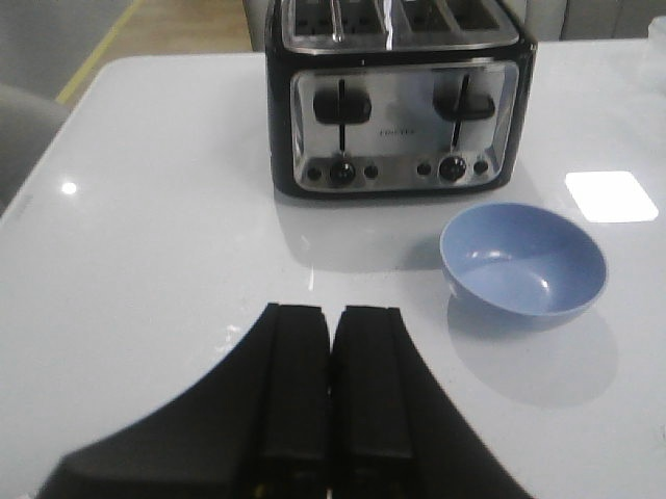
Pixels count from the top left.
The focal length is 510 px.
Q1. How far from the camera would you say point [230, 71] is?
A1. 80.6 centimeters

Q2. How far from the camera would you say point [557, 392] is?
A2. 39.4 centimeters

Q3. How far from the camera would you say point [532, 461] is?
A3. 35.6 centimeters

Q4. How far from the camera would you say point [86, 416] is?
A4. 38.5 centimeters

